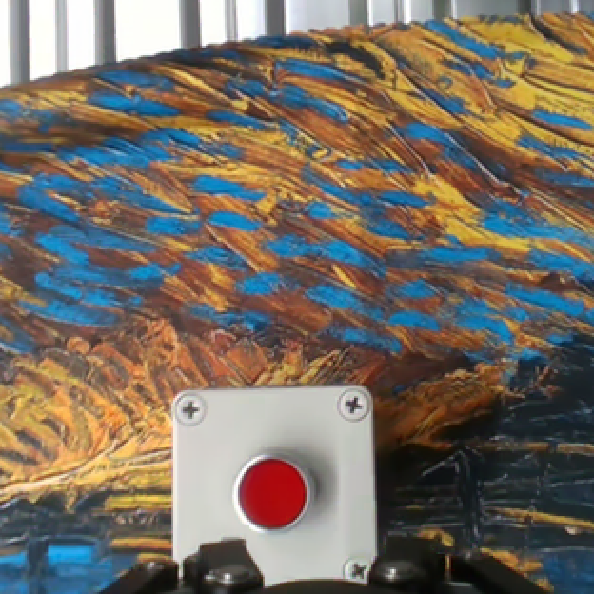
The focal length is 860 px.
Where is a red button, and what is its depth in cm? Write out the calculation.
Pixel: (273, 490)
Opposite edges: (238, 494), (307, 494)
Apparent span = 307 - 238 = 69 px
Physical span: about 2.4 cm
Distance from the camera = focal length * physical span / apparent span = 860 * 2.4 / 69 = 29.9 cm
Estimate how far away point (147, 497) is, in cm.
38.6
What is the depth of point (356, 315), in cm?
39.3
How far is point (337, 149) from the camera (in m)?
0.397
